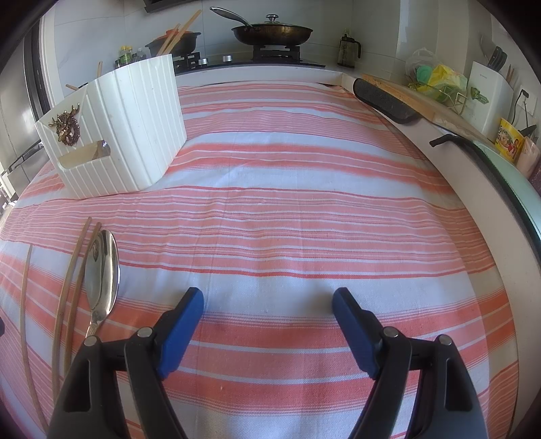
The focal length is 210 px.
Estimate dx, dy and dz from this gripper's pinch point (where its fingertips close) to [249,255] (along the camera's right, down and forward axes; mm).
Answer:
(-12, -22, 4)

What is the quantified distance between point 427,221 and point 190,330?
8.04 inches

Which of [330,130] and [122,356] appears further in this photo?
[330,130]

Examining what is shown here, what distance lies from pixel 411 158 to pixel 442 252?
165 millimetres

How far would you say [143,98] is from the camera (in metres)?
0.129

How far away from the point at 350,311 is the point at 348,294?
0.053 feet

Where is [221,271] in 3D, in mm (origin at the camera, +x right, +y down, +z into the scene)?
(-28, 24, 126)

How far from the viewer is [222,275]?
125 mm

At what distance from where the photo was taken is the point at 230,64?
1.664 feet

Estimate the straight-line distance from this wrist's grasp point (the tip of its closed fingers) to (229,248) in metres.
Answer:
0.038

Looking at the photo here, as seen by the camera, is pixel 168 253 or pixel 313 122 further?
pixel 313 122

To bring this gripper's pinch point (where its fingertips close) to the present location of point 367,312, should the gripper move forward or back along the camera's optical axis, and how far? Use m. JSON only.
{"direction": "back", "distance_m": 0.048}

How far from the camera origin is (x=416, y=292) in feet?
0.367

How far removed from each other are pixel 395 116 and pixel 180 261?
1.212 feet

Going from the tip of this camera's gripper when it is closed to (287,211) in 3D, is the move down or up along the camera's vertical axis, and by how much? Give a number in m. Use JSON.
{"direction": "up", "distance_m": 0.053}

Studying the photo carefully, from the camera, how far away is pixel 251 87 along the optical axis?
1.415 ft

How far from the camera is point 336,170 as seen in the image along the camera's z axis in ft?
0.629

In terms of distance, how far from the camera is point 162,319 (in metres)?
0.077

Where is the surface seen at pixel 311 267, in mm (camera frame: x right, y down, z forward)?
(28, 21, 127)

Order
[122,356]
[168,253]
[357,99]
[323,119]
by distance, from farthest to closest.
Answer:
1. [357,99]
2. [323,119]
3. [168,253]
4. [122,356]

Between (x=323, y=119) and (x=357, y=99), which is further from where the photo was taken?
(x=357, y=99)

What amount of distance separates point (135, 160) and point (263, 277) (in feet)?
0.507

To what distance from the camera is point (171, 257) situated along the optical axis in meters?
0.133

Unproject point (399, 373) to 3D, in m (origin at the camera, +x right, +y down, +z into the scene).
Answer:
(0.041, 0.044, 0.044)

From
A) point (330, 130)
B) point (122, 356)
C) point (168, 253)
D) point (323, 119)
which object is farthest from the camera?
point (323, 119)

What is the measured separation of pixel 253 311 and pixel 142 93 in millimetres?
195

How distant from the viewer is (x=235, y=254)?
0.440ft
